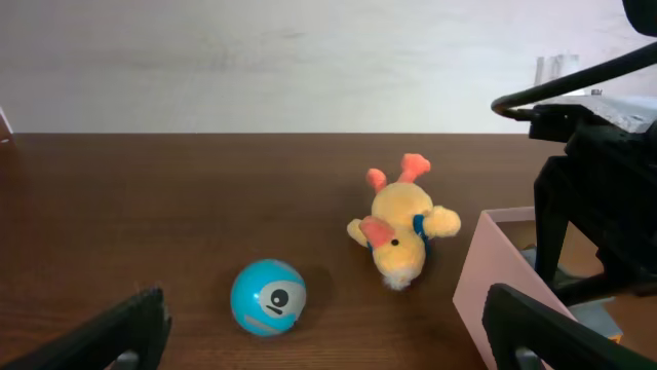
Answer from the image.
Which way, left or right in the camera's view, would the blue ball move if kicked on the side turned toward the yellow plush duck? left
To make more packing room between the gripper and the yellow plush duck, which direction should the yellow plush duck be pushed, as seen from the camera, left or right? right
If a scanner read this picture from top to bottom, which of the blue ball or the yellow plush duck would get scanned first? the yellow plush duck
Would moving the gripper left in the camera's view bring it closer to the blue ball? yes
